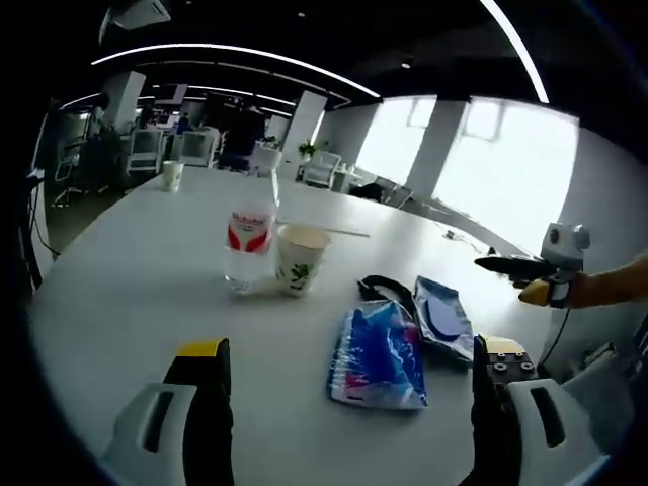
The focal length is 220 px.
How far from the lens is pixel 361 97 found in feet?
14.087

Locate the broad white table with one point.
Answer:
(133, 294)

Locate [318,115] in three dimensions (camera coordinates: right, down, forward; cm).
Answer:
(-67.1, -352.4, 484.7)

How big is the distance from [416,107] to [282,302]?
4141 millimetres

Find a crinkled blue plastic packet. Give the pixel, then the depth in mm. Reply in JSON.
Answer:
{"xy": [377, 354], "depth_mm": 201}

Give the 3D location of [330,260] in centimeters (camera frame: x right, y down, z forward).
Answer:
(-2.6, 2.2, 41.4)

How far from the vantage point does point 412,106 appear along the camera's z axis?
320.0 cm

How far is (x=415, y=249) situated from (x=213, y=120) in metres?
2.985

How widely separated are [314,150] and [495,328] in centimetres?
347.5

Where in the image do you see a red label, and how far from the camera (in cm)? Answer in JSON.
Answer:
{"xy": [248, 243], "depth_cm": 21.7}

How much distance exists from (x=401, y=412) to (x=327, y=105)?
6.645m

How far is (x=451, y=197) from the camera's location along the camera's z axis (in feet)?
8.391

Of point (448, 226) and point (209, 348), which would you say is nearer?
point (209, 348)

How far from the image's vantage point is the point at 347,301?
1.030ft

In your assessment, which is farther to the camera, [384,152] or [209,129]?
[384,152]

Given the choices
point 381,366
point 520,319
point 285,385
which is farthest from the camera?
point 520,319

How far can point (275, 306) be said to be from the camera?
253 millimetres

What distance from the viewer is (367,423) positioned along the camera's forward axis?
14.4 centimetres

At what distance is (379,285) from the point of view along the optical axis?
0.390 meters

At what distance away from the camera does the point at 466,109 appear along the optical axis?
2242 mm
